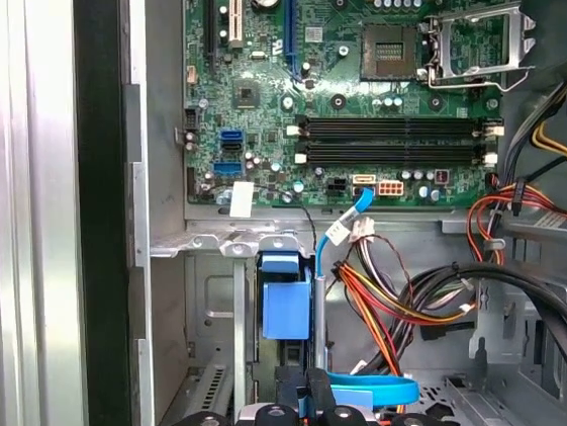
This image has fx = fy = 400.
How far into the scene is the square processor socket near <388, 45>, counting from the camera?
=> ~30.4 centimetres.
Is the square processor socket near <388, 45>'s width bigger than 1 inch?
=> Yes.
